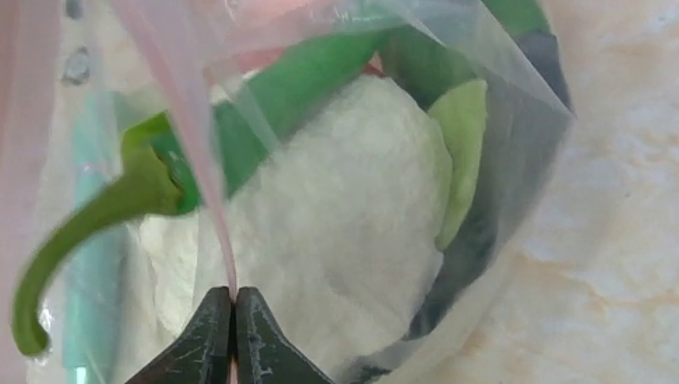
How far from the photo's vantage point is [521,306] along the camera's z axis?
1.033 feet

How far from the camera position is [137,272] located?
1.308ft

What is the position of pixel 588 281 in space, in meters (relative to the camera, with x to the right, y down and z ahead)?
(0.119, 0.044, 0.310)

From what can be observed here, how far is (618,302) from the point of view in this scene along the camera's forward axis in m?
0.30

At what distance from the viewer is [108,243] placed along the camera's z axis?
1.283 ft

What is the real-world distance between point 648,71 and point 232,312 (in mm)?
298

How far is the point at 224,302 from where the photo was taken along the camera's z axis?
131mm

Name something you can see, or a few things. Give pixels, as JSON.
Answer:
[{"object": "green stalk", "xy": [122, 210]}, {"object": "pink zipper", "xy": [179, 67]}]

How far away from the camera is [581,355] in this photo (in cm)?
29.7

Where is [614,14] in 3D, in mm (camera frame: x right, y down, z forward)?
(151, -98, 364)

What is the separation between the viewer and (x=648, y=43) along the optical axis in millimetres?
350

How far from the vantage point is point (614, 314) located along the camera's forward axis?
0.986ft
